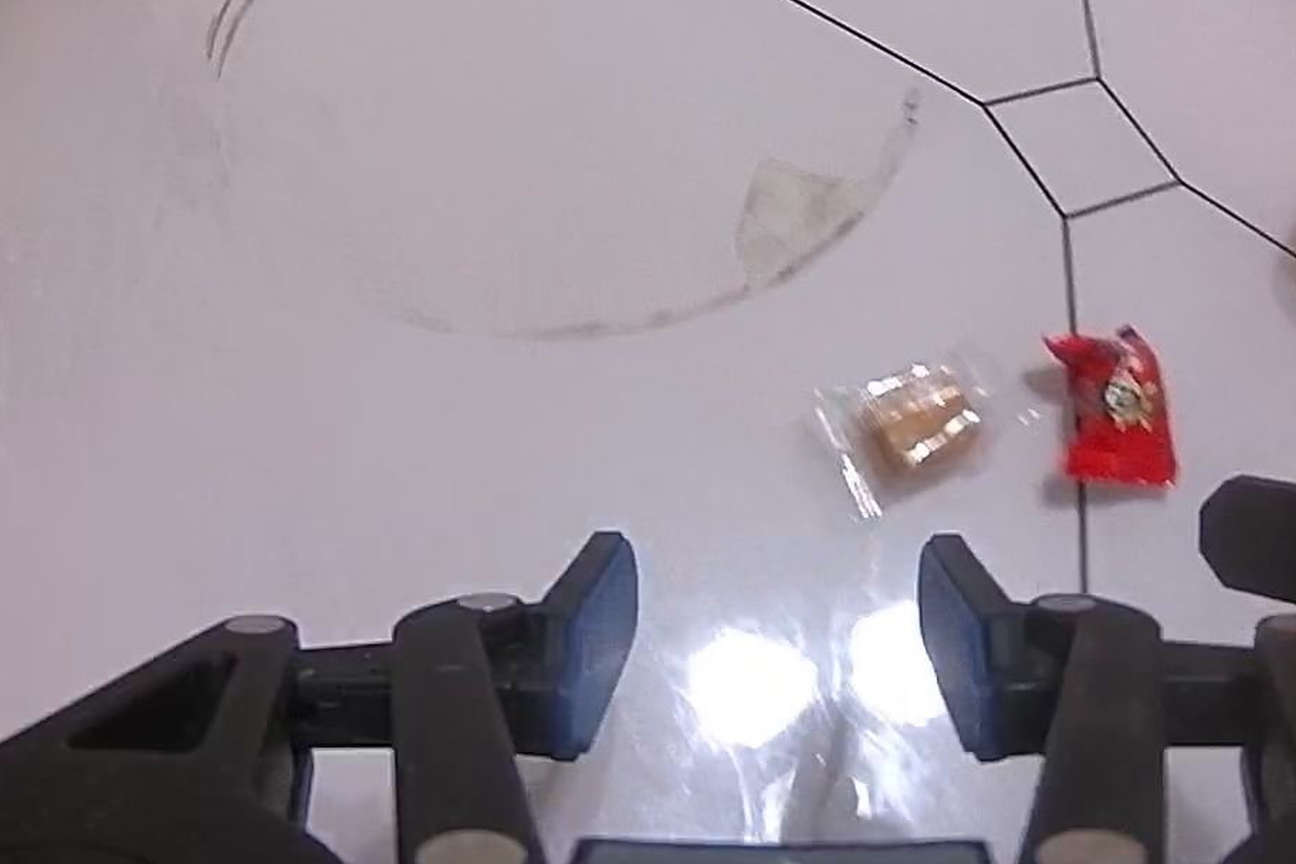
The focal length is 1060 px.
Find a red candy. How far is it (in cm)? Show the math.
Position in the image: (1123, 441)
Endpoints: (1102, 337), (1123, 484)
Apparent span = √((1123 − 1102)² + (484 − 337)²) = 148 px
Real span ≈ 3.4 cm
Distance = focal length × real span ÷ apparent span = 1060 × 3.4 ÷ 148 = 24.4 cm
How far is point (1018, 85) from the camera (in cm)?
31.2
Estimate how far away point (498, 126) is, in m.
0.278
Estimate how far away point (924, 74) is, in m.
0.309
